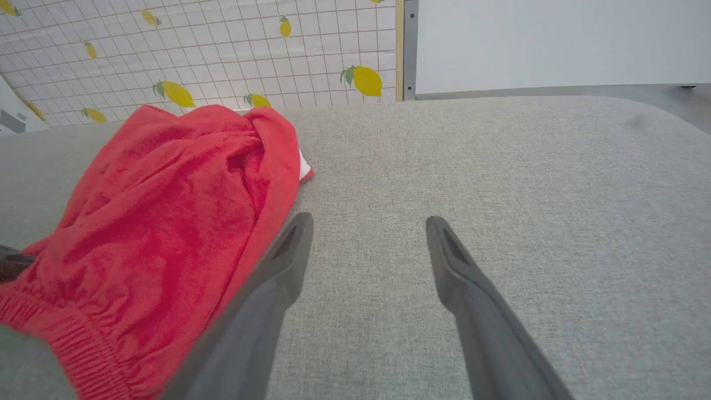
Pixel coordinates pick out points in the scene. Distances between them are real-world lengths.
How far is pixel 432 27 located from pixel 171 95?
0.843m

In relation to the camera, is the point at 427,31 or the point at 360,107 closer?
the point at 360,107

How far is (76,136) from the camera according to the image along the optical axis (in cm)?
36.9

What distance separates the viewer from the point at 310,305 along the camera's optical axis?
16.5 centimetres

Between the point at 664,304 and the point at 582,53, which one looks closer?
the point at 664,304

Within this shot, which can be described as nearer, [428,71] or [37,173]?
[37,173]

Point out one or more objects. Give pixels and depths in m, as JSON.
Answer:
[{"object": "garment", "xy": [160, 220], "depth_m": 0.169}, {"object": "lemon-patterned tiled wall", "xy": [219, 39], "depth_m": 0.773}]

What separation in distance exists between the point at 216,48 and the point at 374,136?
0.736 metres

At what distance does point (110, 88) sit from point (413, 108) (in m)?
1.037

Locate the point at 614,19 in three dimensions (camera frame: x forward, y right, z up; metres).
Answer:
(0.813, 0.781, 0.544)

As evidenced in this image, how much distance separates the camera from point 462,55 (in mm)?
921

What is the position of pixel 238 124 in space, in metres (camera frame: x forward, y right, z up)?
(0.232, -0.094, 0.061)

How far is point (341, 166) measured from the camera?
256mm

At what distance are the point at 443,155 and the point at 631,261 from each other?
0.146 meters

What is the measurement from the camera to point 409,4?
0.816 meters

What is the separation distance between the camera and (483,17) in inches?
33.19

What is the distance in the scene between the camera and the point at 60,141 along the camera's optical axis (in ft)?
1.188

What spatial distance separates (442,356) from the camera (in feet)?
0.457
